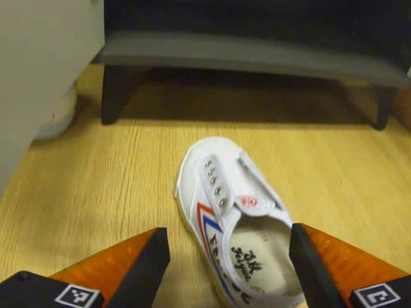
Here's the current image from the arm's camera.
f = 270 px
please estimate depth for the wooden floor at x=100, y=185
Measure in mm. Maybe 284 mm.
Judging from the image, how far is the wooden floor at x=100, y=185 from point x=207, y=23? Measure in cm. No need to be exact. Best guess: 33 cm.
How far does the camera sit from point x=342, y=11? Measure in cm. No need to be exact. I'd estimate 46 cm.
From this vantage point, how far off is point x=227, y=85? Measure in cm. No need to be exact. 46 cm.
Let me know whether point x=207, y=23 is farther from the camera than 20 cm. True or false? True.
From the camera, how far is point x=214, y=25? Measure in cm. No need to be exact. It's about 37 cm away.
